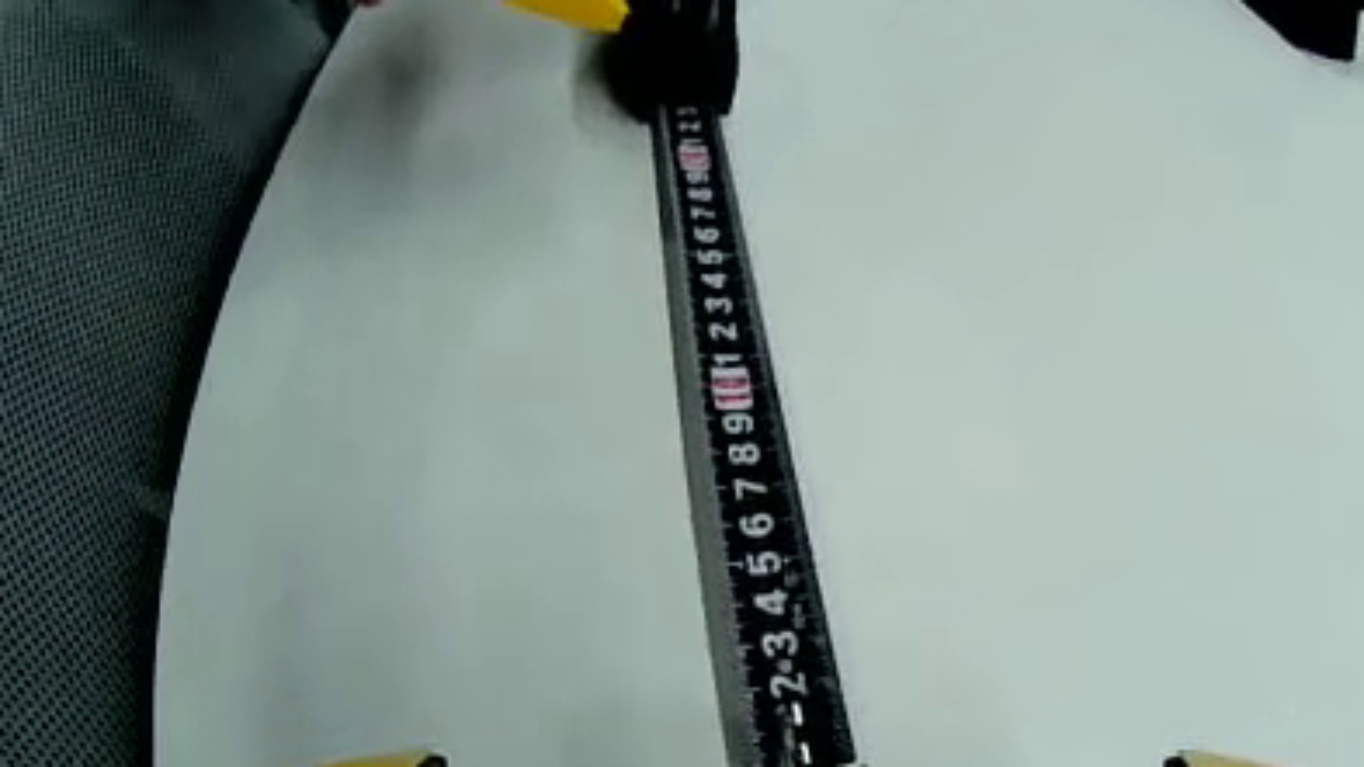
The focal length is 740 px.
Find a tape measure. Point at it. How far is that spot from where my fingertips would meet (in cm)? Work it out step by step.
Where the fingertips would meet: at (803, 758), depth ≈ 12.5 cm
Tape measure: at (789, 730), depth ≈ 14.9 cm
Ahead = object depth - fingertip depth = 14.9 - 12.5 = 2.4 cm
Right of the fingertips ≈ -0.2 cm
Down from the fingertips ≈ 0.5 cm
Distance = √(ahead² + right² + down²) = √(2.4² + (-0.2)² + 0.5²) = 2.5 cm
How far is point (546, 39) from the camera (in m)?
0.305
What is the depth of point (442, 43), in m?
0.308
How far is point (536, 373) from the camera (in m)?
0.209
